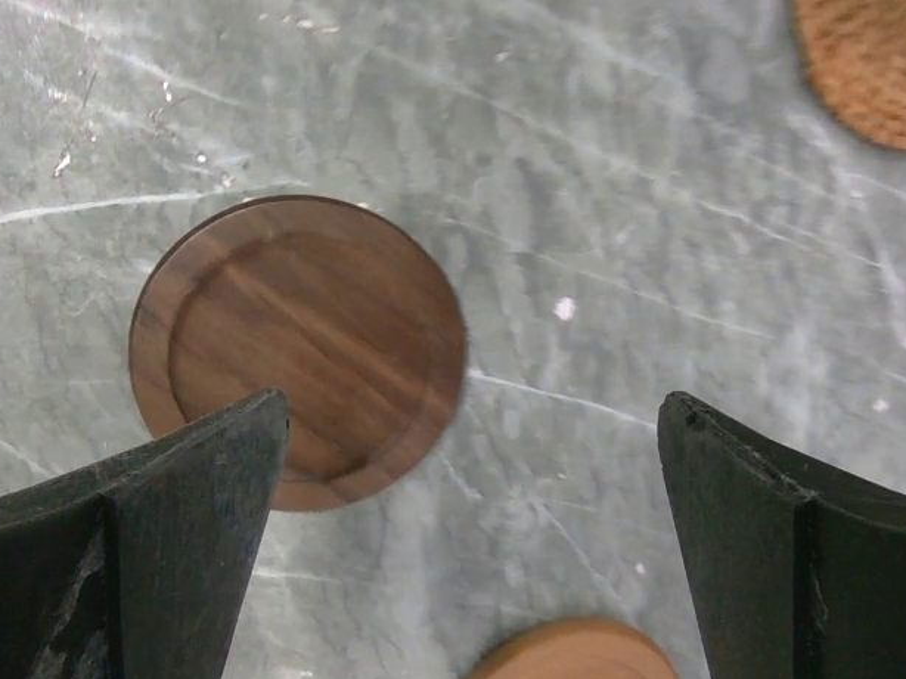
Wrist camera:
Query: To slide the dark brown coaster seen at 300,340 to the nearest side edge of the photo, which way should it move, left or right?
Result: left
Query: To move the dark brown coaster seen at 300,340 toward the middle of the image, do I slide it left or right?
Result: right
